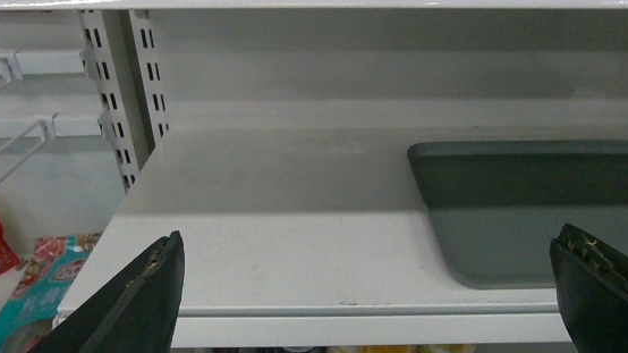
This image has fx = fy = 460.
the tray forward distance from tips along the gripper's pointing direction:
0.32 meters.
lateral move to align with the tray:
Right 0.16 meters.
